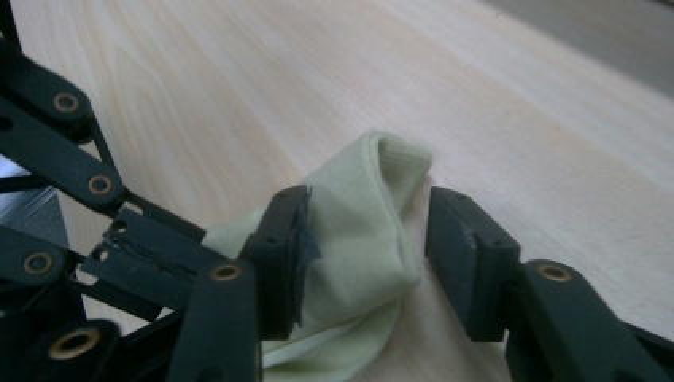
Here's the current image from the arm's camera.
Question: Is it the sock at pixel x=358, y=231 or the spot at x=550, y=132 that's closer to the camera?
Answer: The sock at pixel x=358, y=231, it seems.

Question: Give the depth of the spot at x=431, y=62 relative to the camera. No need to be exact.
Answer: Roughly 15 centimeters.

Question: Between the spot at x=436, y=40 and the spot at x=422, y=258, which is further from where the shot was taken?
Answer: The spot at x=436, y=40 is further away.

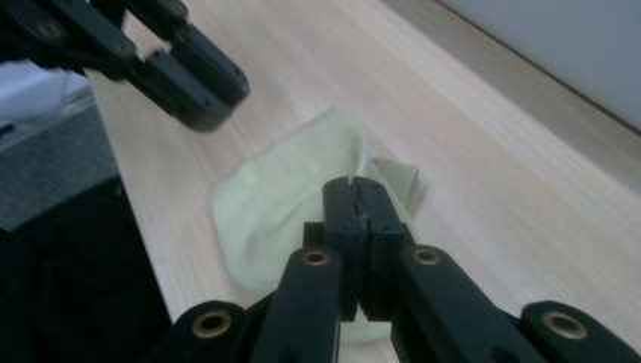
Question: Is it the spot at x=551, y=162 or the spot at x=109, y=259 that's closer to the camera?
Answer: The spot at x=551, y=162, it seems.

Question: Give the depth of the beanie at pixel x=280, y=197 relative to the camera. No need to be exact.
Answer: Roughly 17 centimeters.

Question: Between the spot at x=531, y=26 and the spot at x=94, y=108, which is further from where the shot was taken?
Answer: The spot at x=94, y=108 is further away.

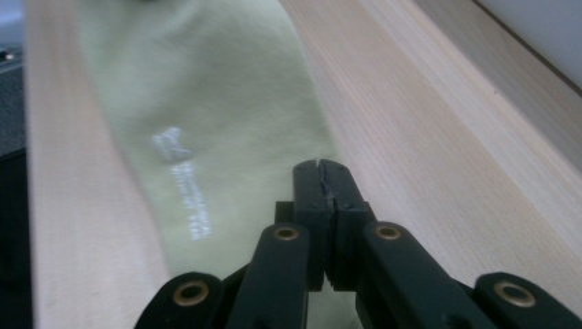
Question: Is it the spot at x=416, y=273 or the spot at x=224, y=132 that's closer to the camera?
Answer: The spot at x=416, y=273, it seems.

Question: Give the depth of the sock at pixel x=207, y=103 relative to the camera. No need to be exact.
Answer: Roughly 13 centimeters.

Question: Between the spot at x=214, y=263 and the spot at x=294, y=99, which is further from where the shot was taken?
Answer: The spot at x=294, y=99 is further away.

